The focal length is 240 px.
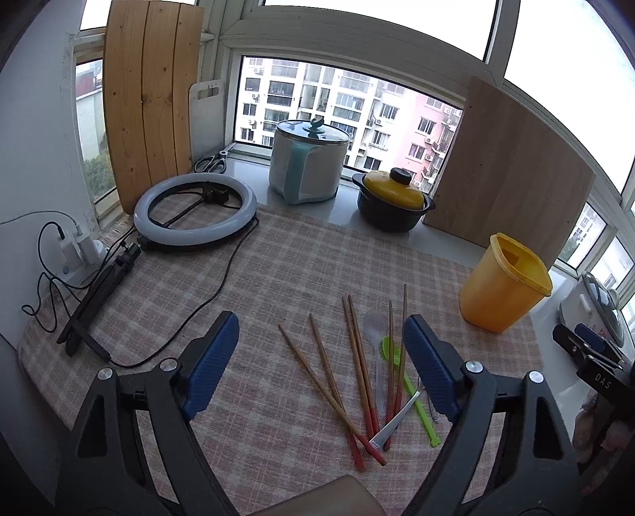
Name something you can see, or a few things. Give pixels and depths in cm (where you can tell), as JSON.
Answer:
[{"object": "chopsticks", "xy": [357, 359], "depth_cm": 28.7}, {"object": "ring light", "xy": [195, 214]}, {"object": "checked cloth", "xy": [278, 278], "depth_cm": 36.8}, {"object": "yellow-lidded pot", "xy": [393, 199], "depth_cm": 47.3}, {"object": "clear plastic spoon", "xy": [376, 330]}, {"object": "green plastic spoon", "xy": [422, 414], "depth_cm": 23.9}]

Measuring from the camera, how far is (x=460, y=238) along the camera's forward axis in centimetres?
59.0

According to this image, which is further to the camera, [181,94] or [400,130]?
[400,130]

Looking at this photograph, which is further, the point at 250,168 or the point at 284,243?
the point at 250,168

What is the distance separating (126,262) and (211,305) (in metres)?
0.159

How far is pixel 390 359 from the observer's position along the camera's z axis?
29.0 centimetres

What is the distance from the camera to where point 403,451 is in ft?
0.663

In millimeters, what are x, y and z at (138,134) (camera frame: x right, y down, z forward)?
(-350, -227, 340)

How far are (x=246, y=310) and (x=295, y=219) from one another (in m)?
0.228

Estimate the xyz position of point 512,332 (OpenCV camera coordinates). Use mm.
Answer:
(403, 168, 367)

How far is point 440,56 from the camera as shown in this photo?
378 mm

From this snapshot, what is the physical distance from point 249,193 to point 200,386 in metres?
0.445

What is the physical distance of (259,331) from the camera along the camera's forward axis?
0.975 feet

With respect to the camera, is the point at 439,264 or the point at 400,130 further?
the point at 400,130

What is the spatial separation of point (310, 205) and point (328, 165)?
10.0cm

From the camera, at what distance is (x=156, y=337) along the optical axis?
24.8 centimetres

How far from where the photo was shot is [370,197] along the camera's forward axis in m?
0.485

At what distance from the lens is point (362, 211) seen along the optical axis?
0.529 meters
